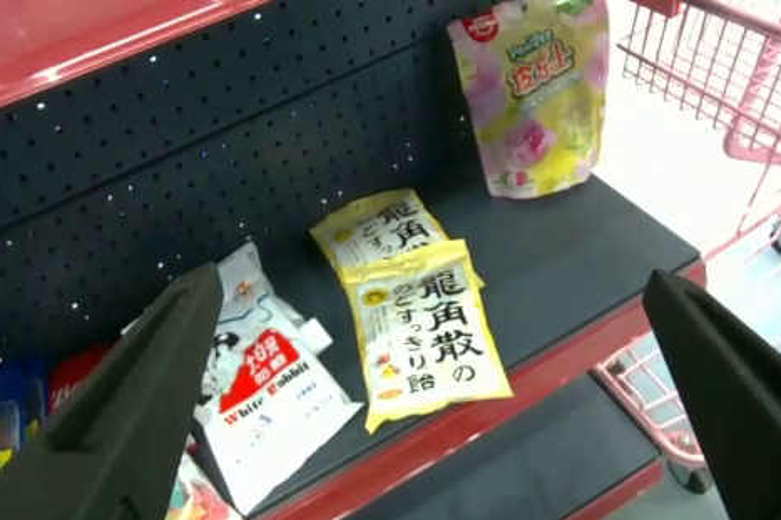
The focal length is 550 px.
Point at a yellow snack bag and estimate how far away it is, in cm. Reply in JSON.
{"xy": [427, 350], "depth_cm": 50.7}
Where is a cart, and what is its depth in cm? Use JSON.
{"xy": [718, 47], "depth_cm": 49.3}
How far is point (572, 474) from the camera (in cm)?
82.7
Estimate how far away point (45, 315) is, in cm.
57.0
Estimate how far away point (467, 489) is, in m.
0.836
